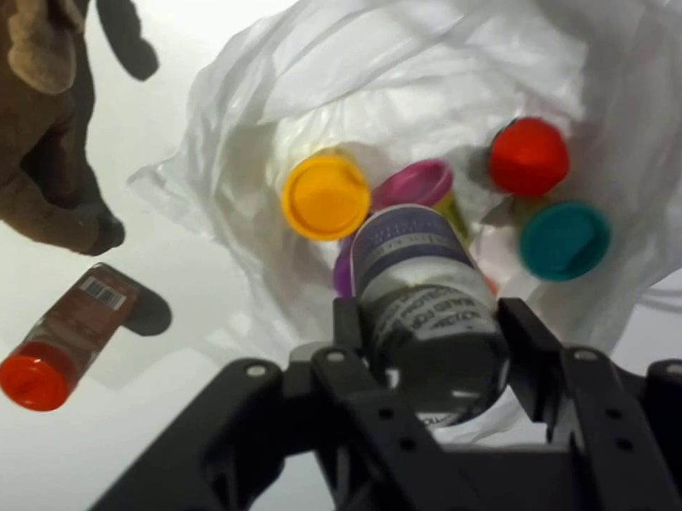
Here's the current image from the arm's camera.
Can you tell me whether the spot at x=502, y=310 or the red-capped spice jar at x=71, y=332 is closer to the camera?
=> the spot at x=502, y=310
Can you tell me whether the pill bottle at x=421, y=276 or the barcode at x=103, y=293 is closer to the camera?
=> the pill bottle
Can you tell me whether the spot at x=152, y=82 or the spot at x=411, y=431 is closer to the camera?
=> the spot at x=411, y=431
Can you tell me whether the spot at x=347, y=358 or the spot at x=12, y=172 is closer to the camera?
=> the spot at x=347, y=358
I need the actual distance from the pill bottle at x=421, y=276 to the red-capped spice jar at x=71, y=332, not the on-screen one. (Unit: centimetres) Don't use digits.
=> twenty-seven centimetres
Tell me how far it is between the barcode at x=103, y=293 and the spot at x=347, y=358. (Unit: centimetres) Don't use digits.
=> thirty centimetres
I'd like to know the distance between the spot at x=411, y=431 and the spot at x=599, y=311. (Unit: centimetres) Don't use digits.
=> twenty-five centimetres
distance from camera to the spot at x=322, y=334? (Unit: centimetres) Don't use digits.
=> thirty-two centimetres
